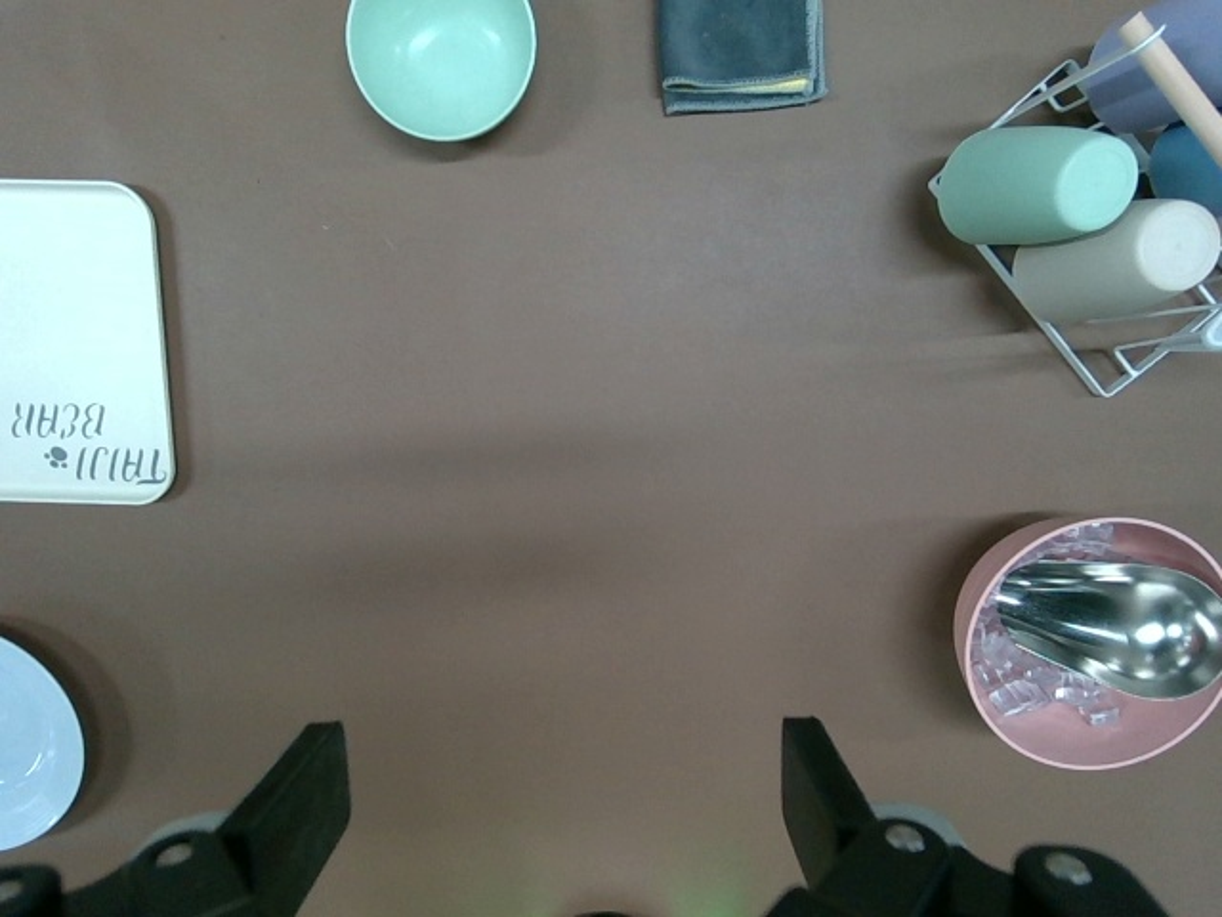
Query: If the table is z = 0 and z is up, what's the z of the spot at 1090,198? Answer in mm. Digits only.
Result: 147
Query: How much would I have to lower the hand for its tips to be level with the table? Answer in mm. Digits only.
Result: 457
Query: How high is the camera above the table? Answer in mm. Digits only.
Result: 608
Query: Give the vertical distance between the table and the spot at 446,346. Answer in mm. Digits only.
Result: 0
